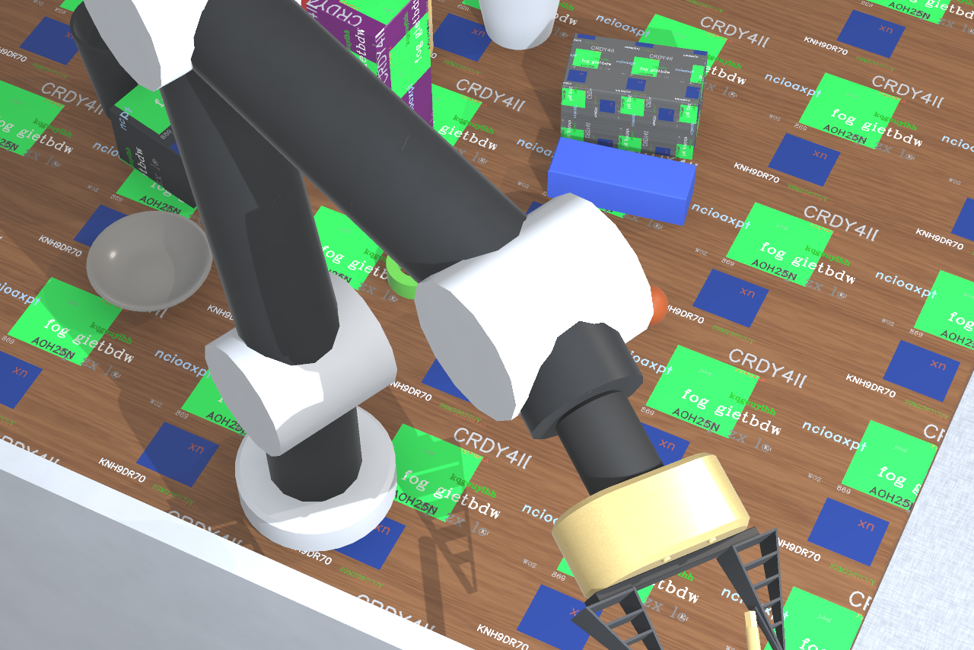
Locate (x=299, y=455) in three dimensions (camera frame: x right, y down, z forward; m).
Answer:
(-0.142, 0.099, 1.587)

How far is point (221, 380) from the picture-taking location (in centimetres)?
155.2

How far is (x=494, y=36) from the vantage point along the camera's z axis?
1.96 meters

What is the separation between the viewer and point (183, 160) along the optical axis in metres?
1.40

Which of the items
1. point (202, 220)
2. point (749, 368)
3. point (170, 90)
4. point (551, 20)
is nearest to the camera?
point (170, 90)

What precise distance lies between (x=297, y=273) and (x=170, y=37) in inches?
9.32

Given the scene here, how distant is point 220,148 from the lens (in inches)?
53.61

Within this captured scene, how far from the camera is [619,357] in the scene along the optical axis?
1217 mm

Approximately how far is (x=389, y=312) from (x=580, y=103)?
0.26 meters

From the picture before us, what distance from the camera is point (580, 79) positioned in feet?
6.05

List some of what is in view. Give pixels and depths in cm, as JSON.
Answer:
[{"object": "block", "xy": [622, 180], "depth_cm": 182.5}]

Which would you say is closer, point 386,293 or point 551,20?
point 386,293

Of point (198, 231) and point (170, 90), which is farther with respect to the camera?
point (198, 231)

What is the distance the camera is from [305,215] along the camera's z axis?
1438 millimetres

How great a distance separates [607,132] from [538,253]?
2.227 feet

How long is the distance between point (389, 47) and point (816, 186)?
0.41m

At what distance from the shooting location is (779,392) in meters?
1.74

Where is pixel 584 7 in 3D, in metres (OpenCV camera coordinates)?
(0.092, -0.302, 1.999)
